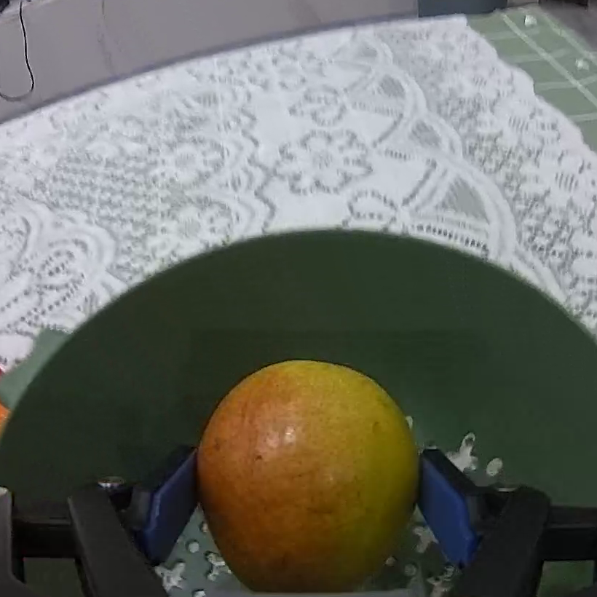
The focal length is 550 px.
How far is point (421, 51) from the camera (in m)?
0.420
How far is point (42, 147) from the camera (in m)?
0.419
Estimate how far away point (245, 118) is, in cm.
38.7
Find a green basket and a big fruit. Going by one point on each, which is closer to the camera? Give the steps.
Green basket: pixel (469, 346), depth ≈ 18.2 cm
Big fruit: pixel (308, 461), depth ≈ 11.1 cm
Compare the depths: 11.1 < 18.2
Closer to the camera: big fruit
